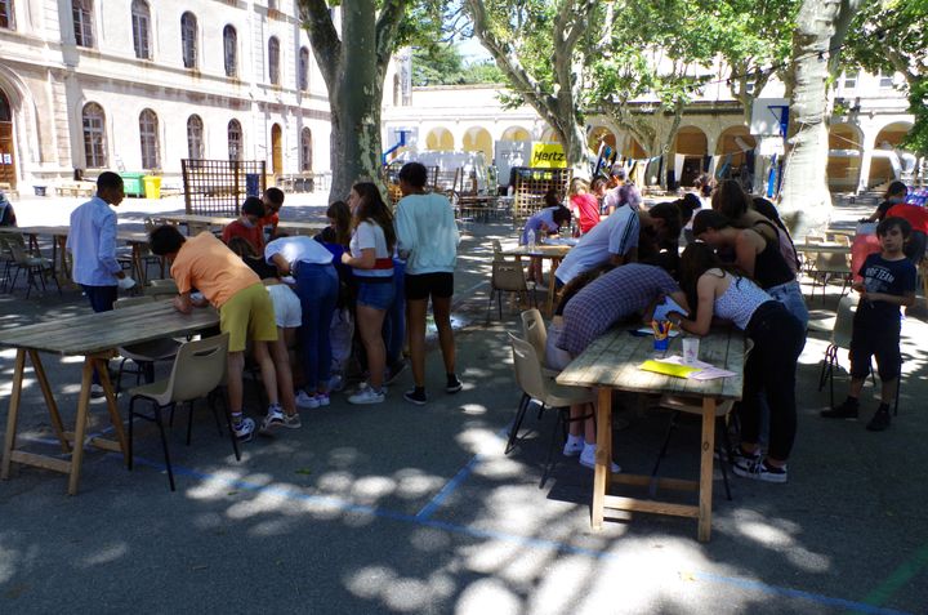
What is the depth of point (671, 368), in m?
3.58
